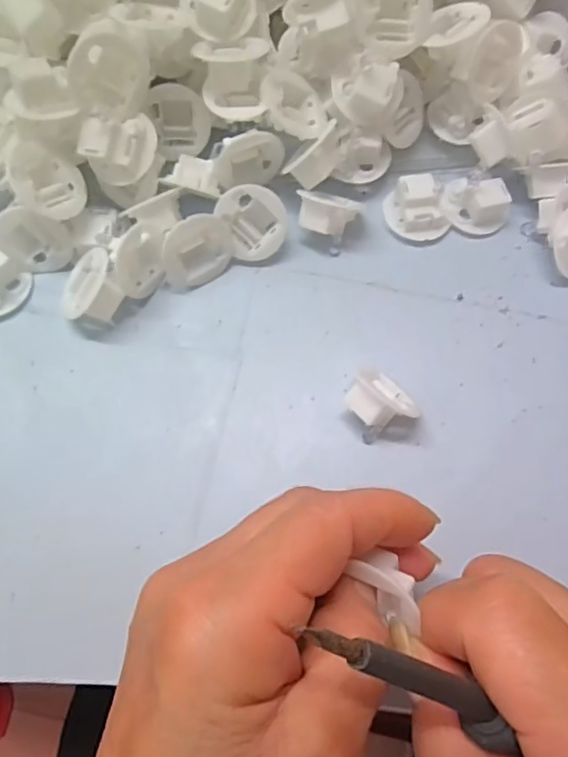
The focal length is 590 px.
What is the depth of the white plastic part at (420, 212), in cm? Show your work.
Edge pixels: (416, 174), (416, 242)
Actual span ~ 3.2 cm
Span in pixels = 242 - 174 = 68 px
Depth = focal length * actual span / span in pixels = 590 * 3.2 / 68 = 27.8 cm
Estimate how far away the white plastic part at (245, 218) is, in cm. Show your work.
Edge pixels: (250, 184), (250, 262)
Actual span ~ 3.6 cm
Span in pixels = 262 - 184 = 78 px
Depth = focal length * actual span / span in pixels = 590 * 3.6 / 78 = 27.2 cm
